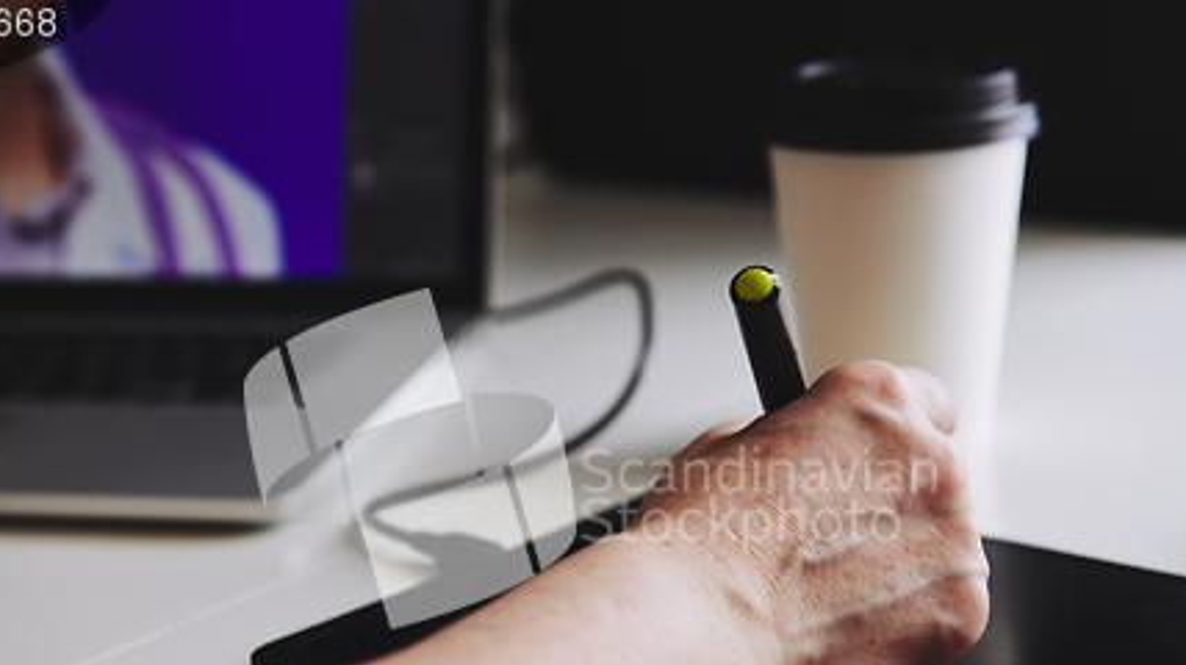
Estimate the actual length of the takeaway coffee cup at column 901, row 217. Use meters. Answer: 0.136 meters
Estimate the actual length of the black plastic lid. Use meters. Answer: 0.088 meters
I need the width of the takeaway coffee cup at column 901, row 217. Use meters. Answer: 0.083 meters
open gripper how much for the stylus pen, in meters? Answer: 0.012 meters
